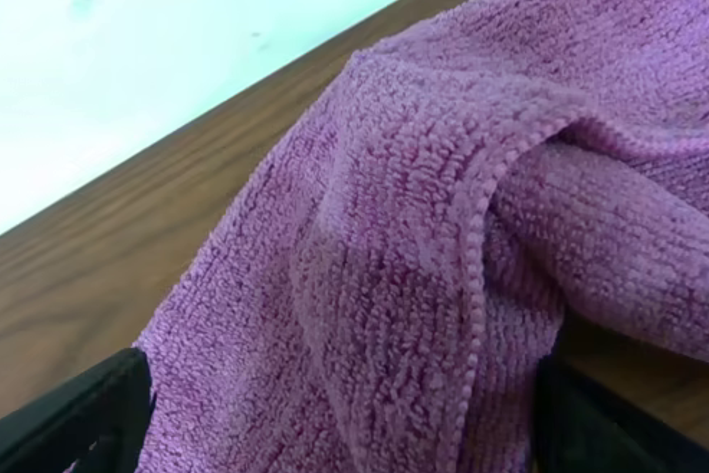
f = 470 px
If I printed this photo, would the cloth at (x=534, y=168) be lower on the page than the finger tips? no
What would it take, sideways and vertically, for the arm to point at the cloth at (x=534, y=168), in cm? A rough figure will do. right: 4; up: 4
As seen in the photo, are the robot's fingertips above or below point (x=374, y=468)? above
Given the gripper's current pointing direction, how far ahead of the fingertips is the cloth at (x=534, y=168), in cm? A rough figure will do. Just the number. 1
